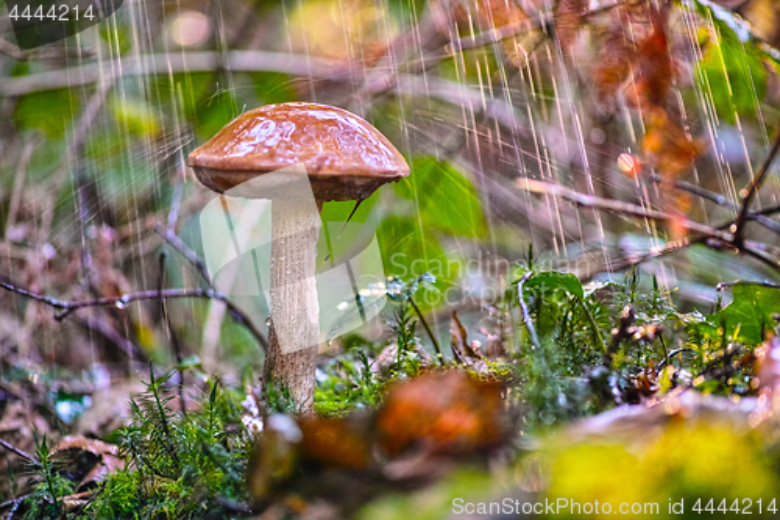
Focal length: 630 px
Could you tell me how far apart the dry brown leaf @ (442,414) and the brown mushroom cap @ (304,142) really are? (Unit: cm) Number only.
11.9

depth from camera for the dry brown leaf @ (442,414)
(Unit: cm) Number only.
16.8

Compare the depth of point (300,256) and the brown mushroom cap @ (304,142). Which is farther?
point (300,256)

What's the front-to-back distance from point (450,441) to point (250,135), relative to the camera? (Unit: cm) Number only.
7.7

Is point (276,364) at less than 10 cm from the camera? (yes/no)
No

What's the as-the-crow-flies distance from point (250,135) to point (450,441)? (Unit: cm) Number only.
14.0

